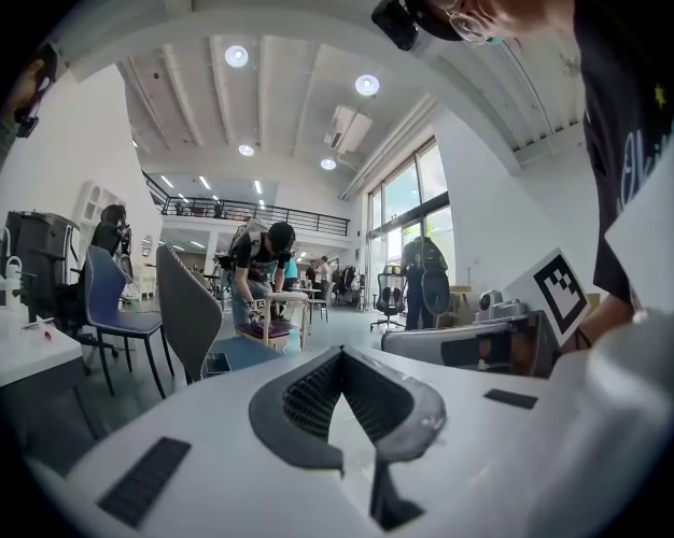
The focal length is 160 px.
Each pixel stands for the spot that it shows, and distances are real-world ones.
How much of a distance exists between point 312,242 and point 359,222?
1.895m

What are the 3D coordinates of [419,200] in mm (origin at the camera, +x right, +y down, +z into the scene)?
(2000, -1660, 3530)

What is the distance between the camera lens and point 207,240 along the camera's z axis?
5364 mm

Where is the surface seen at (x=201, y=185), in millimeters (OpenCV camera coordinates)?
(-6033, -3724, 5521)

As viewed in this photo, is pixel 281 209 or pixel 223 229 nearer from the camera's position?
pixel 223 229

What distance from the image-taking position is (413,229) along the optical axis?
12.364 ft

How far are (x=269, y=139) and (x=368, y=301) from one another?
670.3 centimetres

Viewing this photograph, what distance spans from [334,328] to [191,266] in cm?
739.2

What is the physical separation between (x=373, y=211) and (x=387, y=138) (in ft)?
8.298

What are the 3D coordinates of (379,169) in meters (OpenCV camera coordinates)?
(1.333, -3.121, 4.532)

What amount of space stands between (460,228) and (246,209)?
665.0 centimetres

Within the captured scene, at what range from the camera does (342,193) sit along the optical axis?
631.3 centimetres

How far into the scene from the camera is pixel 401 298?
2.654 metres

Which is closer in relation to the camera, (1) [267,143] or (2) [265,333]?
(2) [265,333]

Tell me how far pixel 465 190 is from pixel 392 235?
255.2cm

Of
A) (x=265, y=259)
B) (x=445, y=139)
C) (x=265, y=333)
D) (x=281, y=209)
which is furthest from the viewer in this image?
(x=281, y=209)

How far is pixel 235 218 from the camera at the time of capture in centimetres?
533.4

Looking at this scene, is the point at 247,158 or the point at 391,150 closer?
the point at 391,150

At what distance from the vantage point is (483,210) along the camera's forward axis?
185.9cm

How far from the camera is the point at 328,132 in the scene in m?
3.982

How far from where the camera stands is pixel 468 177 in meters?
2.036

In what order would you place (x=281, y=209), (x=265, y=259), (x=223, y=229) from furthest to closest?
(x=281, y=209) → (x=223, y=229) → (x=265, y=259)

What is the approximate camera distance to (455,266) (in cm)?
233.1
